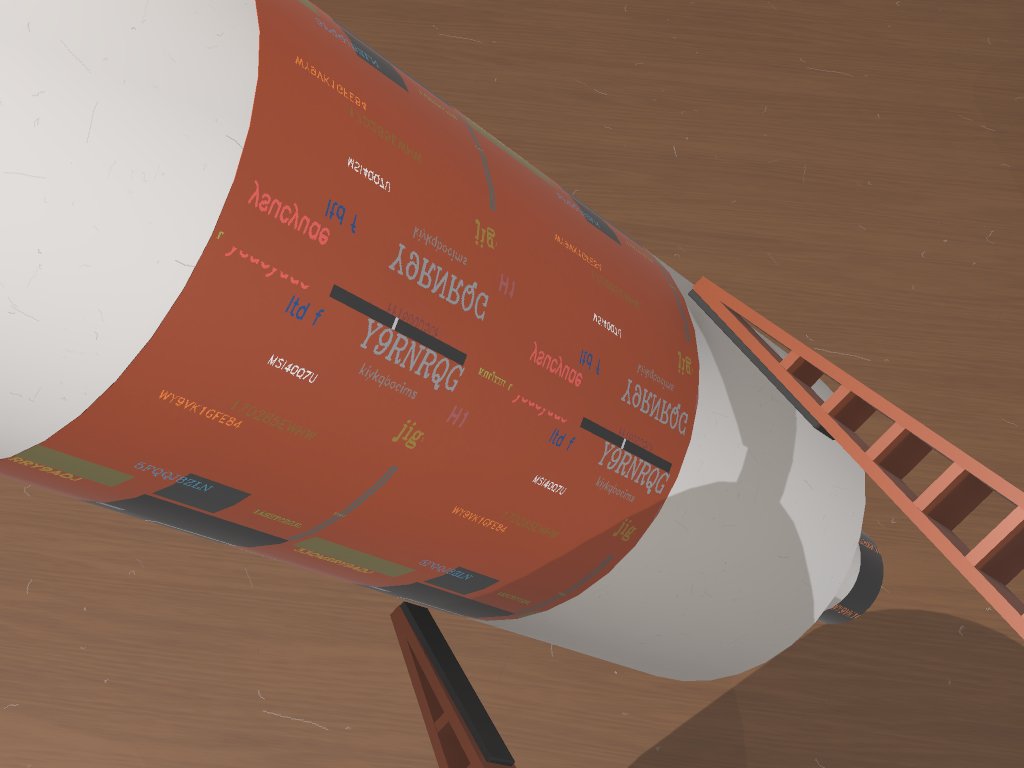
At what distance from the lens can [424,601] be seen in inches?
10.16

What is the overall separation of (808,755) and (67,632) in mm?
271

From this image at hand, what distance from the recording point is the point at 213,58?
0.561 ft

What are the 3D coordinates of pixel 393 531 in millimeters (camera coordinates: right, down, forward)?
(-20, 24, 222)

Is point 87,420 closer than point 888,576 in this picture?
Yes

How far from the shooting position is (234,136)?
6.79 inches

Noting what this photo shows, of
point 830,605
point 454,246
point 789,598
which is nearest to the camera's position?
point 454,246

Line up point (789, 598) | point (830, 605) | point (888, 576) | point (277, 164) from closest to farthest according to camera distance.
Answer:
1. point (277, 164)
2. point (789, 598)
3. point (830, 605)
4. point (888, 576)

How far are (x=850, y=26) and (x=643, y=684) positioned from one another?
418mm

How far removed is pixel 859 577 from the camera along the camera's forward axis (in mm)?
378

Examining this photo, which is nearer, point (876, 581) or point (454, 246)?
point (454, 246)

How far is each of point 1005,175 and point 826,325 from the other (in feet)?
0.47

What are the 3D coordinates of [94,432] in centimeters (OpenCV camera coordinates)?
(-5.6, 0.7, 18.1)

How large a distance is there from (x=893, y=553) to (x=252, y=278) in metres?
0.40

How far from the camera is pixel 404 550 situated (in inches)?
9.01

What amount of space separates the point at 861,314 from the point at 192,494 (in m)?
0.45

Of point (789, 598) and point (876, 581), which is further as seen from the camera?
point (876, 581)

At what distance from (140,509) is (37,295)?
5.5cm

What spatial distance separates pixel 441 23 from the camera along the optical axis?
0.73 m

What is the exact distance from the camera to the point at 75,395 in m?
0.17

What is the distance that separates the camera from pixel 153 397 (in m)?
0.18

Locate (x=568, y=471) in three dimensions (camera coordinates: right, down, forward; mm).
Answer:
(10, 15, 233)

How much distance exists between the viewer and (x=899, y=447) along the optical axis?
0.23 metres
